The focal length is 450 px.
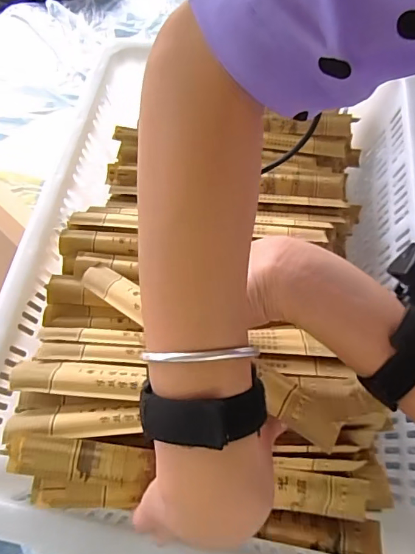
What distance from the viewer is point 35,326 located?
0.459 meters

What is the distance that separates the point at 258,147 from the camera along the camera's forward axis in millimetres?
221

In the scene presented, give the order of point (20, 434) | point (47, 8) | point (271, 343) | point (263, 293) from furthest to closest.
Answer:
point (47, 8)
point (271, 343)
point (20, 434)
point (263, 293)

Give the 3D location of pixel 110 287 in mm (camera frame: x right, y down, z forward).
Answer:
(-91, 5, 428)

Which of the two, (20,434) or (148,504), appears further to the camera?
(20,434)

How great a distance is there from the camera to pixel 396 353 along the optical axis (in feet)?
0.967

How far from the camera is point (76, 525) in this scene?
368mm

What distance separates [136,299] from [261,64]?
260mm

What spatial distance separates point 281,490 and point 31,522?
186mm

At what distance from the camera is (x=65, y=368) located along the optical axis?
37.7 cm

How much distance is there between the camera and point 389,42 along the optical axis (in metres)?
0.189

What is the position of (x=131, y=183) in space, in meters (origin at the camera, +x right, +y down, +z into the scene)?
(-0.089, -0.113, 0.511)

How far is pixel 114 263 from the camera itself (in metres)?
0.448

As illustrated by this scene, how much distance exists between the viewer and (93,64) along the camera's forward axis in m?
0.761

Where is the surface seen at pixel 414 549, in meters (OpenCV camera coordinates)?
(0.151, 0.192, 0.369)

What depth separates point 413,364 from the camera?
293 millimetres

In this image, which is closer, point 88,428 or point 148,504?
point 148,504

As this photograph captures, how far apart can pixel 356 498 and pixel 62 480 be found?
216 mm

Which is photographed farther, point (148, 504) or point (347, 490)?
point (347, 490)

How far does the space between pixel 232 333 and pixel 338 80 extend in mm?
135

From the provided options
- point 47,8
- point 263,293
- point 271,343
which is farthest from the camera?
point 47,8

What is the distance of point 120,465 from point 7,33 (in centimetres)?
85.8

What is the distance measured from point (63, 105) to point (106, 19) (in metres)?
0.220
